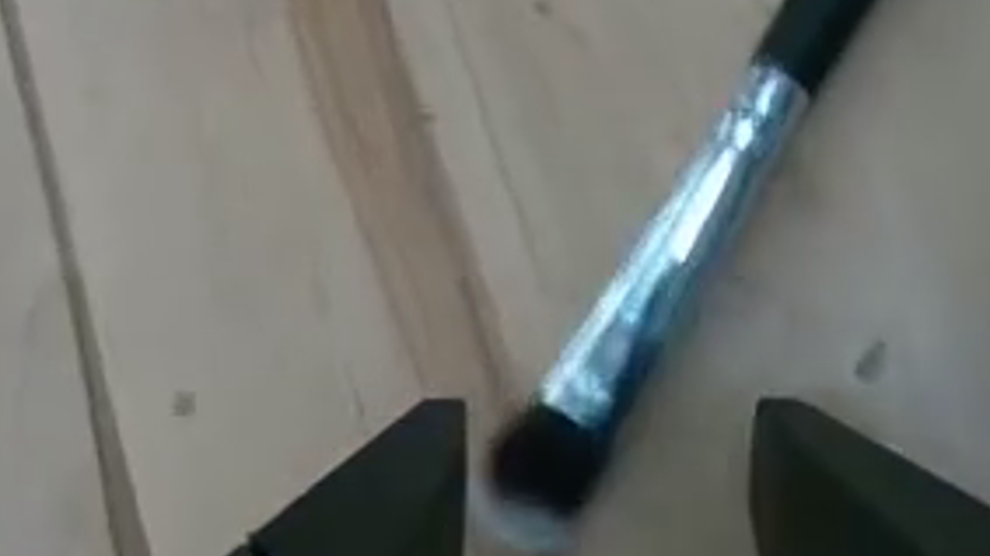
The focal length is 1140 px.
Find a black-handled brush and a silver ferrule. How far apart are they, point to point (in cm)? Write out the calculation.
Black-handled brush: pixel (547, 449), depth: about 11.4 cm
Silver ferrule: pixel (610, 358), depth: about 11.5 cm
Difference in the image plane: about 1.1 cm
Depth difference = 11.5 - 11.4 = 0.1 cm
Distance = sqrt(difference in the image plane^2 + depth difference^2) = sqrt(1.1^2 + 0.1^2) = 1.1 cm
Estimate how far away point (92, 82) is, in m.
0.134
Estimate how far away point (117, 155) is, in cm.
13.1
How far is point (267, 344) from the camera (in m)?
0.123
